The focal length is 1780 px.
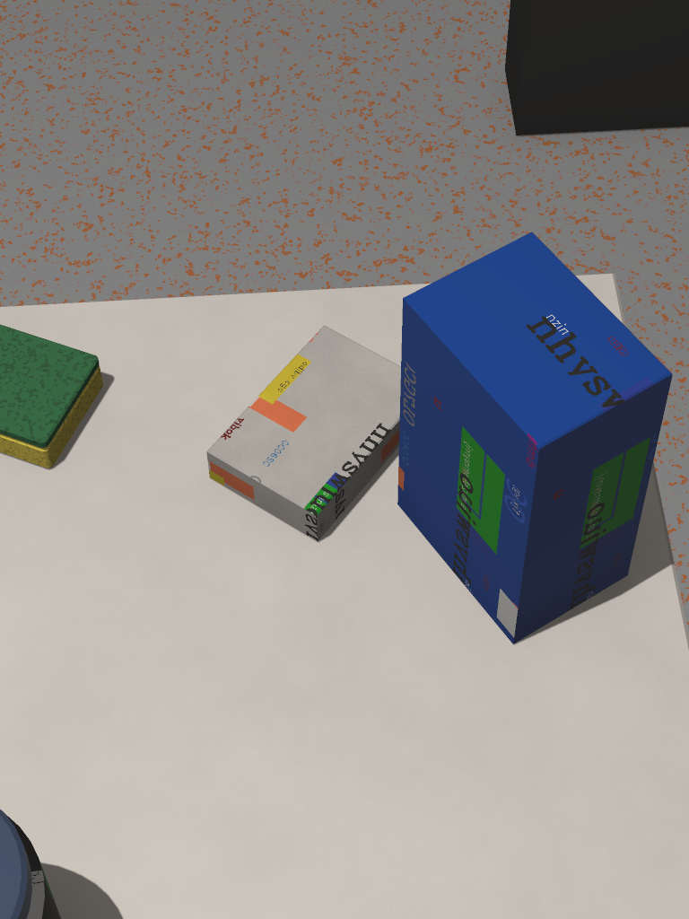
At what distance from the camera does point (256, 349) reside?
0.938 metres

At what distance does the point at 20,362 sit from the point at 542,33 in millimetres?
1226

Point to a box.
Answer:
(526,433)

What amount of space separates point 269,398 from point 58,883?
0.855 ft

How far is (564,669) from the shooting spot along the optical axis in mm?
825

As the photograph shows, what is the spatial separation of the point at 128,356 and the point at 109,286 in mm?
1066

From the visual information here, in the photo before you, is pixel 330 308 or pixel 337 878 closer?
pixel 337 878

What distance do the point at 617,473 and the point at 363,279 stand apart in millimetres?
1242

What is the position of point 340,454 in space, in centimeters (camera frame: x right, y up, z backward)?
(-0.2, 0.2, -86.8)

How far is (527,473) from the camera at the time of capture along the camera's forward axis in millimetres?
727

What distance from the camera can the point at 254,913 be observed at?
0.757 metres

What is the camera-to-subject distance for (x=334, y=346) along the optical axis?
90.8cm

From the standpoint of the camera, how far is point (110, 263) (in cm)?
200.4

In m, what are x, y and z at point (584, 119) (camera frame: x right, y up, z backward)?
(0.283, 0.400, -2.098)

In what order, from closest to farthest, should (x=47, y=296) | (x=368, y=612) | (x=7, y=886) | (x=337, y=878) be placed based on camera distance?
(x=7, y=886)
(x=337, y=878)
(x=368, y=612)
(x=47, y=296)

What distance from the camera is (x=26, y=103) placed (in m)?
2.157

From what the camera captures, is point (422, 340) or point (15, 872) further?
point (422, 340)

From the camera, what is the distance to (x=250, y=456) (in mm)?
868
